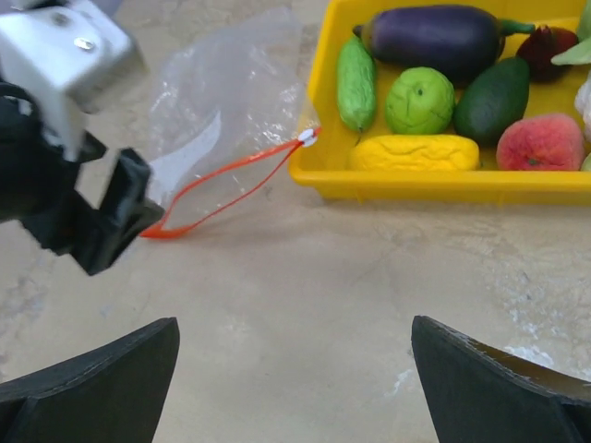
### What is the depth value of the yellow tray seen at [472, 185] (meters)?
Approximately 0.316 m.

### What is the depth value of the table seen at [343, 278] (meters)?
Approximately 0.380 m.

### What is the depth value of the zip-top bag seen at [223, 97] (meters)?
Approximately 0.542 m.

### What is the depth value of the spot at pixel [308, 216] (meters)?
Approximately 0.421 m.

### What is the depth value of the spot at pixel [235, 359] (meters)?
Approximately 0.382 m.

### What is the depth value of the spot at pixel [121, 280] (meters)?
Approximately 0.470 m.

